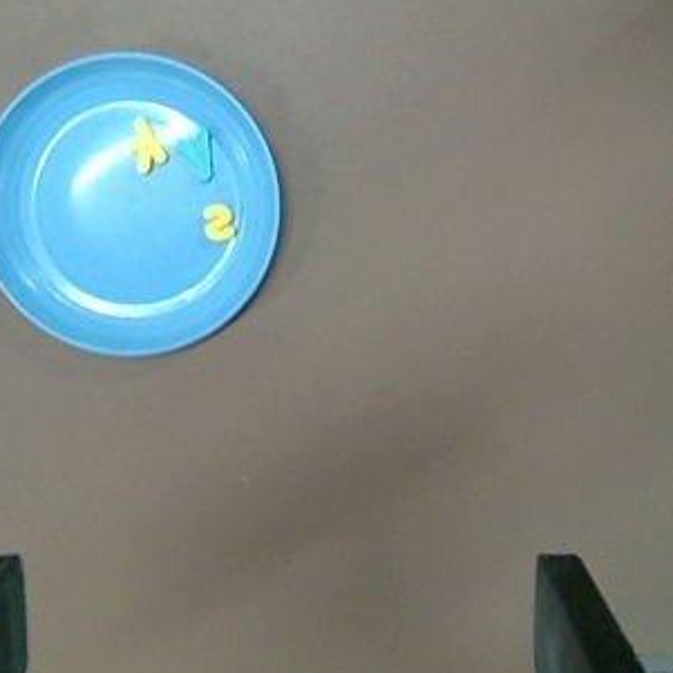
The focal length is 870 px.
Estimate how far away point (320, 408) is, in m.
0.609
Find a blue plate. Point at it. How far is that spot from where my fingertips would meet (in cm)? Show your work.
Where the fingertips would meet: at (283, 574), depth ≈ 16.4 cm
Blue plate: at (124, 191), depth ≈ 58.1 cm
Forward = object depth − fingertip depth = 58.1 − 16.4 = 41.7 cm
Right of the fingertips ≈ -13.3 cm
Down from the fingertips ≈ -9.9 cm
Straight-line distance = √(forward² + right² + down²) = √(41.7² + (-13.3)² + (-9.9)²) = 44.9 cm
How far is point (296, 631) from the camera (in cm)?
61.8
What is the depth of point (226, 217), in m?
0.587
